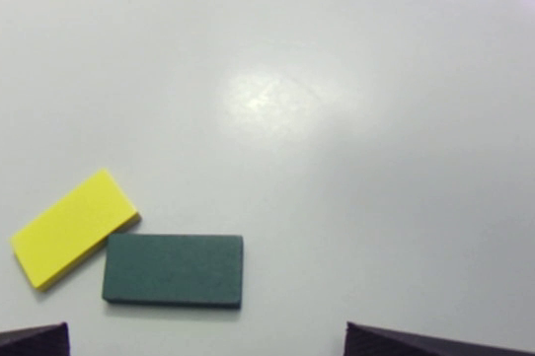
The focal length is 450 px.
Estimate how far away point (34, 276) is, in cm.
13.6
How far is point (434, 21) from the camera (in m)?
0.162
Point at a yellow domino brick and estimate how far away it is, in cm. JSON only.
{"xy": [62, 236], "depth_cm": 13.9}
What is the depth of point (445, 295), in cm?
12.4
